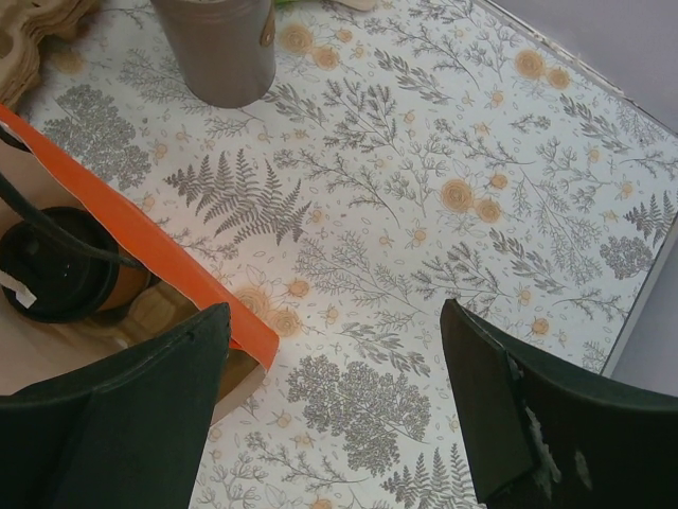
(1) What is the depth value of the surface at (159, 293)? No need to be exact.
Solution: roughly 0.39 m
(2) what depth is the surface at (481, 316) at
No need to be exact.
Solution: roughly 0.46 m
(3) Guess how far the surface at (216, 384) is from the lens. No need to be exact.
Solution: roughly 0.13 m
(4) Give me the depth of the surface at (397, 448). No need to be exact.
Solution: roughly 0.43 m
